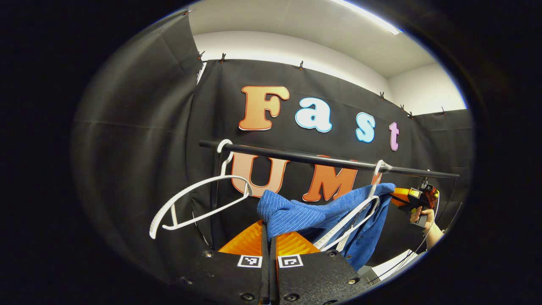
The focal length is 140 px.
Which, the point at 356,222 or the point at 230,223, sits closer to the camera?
the point at 356,222

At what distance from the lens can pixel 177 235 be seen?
0.49m

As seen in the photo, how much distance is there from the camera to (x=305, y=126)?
0.73 meters

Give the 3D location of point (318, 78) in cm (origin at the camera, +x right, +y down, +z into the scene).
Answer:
(33.7, -60.3, 76.6)

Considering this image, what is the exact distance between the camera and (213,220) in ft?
0.90

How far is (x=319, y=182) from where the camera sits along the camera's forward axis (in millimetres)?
725

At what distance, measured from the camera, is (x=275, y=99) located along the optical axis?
72.0 cm

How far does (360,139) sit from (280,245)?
35.35 inches

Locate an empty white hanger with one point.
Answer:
(199,199)

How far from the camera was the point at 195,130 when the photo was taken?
690 millimetres

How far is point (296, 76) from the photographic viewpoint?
75.3 centimetres

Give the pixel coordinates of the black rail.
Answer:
(322, 160)

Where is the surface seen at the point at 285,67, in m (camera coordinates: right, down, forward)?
(0.101, -0.687, 0.752)

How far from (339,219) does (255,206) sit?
2.331 feet

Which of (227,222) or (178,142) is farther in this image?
(227,222)

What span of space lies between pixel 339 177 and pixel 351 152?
19.6 cm

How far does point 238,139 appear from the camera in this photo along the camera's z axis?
0.70 metres

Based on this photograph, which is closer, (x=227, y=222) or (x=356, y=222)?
(x=356, y=222)

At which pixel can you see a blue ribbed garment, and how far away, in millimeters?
(305,213), 122 millimeters

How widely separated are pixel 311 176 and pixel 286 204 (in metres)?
0.64
